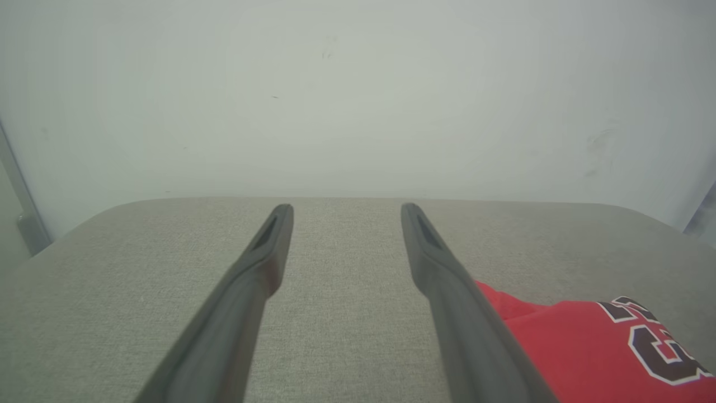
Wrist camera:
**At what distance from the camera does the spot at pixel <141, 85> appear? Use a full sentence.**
The range from the camera to the spot at pixel <141, 85> is 21.9in.

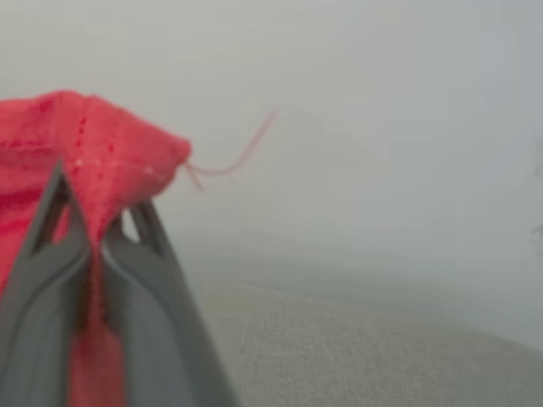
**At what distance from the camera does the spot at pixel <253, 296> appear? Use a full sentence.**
The range from the camera to the spot at pixel <253, 296> is 21.2in.

